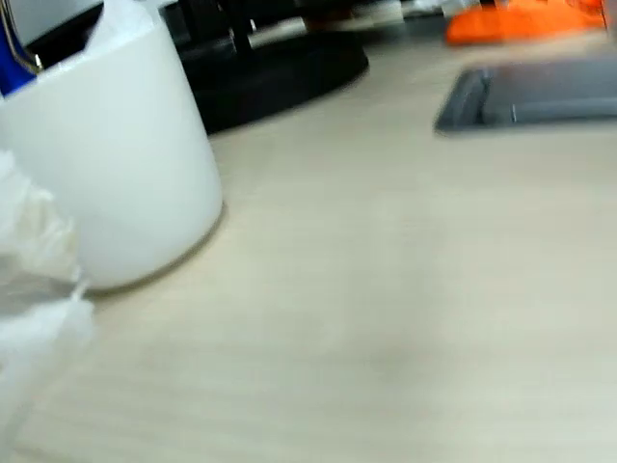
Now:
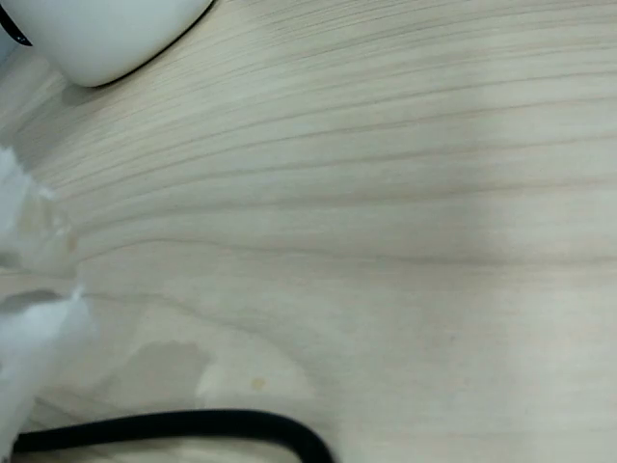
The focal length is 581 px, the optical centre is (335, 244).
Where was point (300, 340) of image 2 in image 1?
out of view
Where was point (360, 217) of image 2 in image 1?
out of view
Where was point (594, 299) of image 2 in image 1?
out of view
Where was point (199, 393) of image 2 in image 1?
out of view
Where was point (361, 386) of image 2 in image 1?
out of view
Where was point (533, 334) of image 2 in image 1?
out of view
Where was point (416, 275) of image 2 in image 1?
out of view
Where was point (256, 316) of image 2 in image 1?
out of view
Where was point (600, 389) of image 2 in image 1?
out of view
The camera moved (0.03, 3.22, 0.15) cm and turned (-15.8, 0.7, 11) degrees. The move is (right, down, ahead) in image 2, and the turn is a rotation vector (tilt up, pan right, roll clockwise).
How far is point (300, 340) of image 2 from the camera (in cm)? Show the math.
In image 1: out of view, so can't triangulate
Depth by eye ≈ 9.8 cm
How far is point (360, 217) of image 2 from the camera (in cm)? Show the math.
In image 1: out of view, so can't triangulate
Depth by eye ≈ 10.4 cm
